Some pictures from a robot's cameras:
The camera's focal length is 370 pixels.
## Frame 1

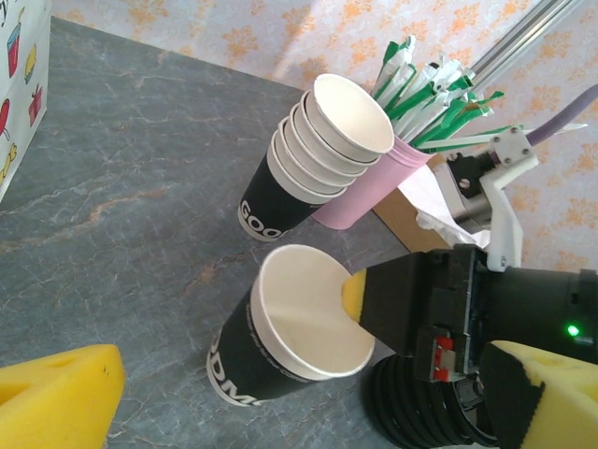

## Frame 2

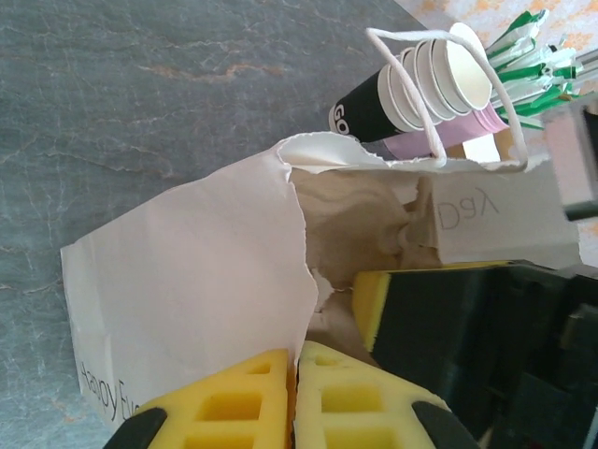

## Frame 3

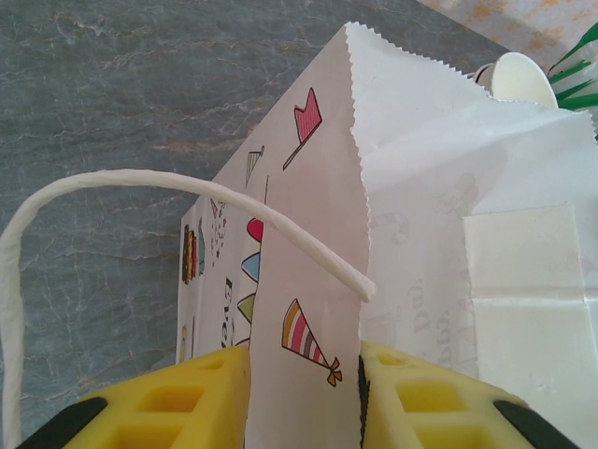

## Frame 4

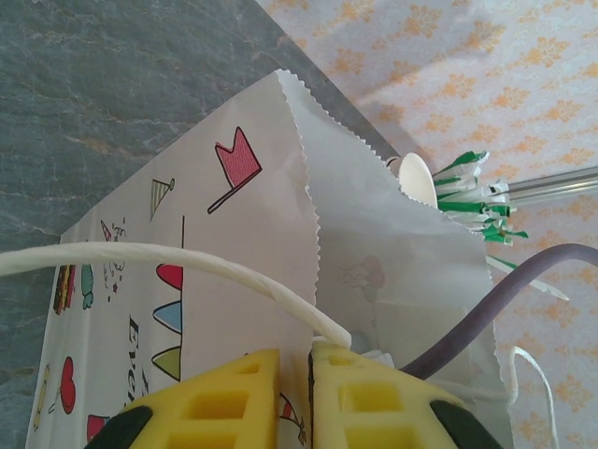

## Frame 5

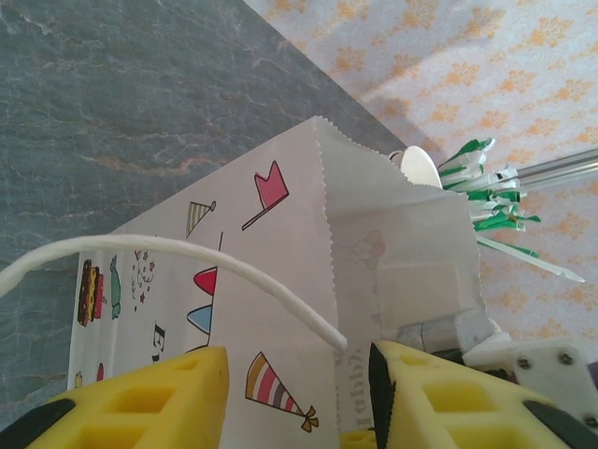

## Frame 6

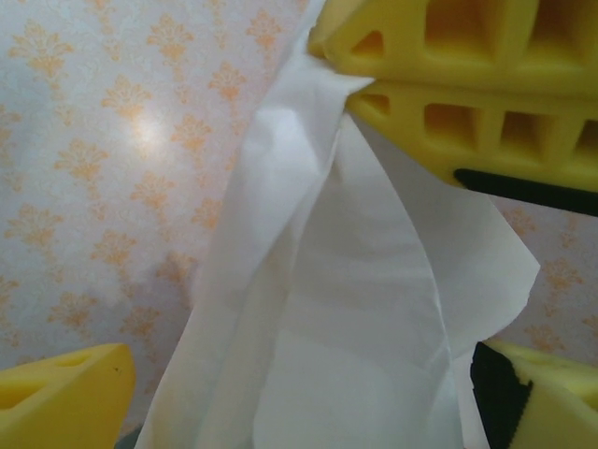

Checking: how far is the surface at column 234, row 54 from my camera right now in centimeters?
51.7 cm
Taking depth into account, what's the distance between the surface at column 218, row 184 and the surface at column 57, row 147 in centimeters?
21.3 cm
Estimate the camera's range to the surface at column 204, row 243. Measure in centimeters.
57.5 cm
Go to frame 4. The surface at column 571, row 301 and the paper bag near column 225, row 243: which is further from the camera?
The surface at column 571, row 301
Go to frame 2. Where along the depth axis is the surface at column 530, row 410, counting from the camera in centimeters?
10.0 cm
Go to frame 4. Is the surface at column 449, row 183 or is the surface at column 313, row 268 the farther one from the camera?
The surface at column 449, row 183
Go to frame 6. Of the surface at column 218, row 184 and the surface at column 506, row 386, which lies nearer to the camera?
The surface at column 506, row 386
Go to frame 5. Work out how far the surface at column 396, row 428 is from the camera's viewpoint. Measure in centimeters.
7.0 cm
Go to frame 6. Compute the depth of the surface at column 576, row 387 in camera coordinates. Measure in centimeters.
6.9 cm
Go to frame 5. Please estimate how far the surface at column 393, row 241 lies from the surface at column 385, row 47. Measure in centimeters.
48.7 cm
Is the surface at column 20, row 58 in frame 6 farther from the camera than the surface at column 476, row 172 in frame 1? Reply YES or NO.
YES
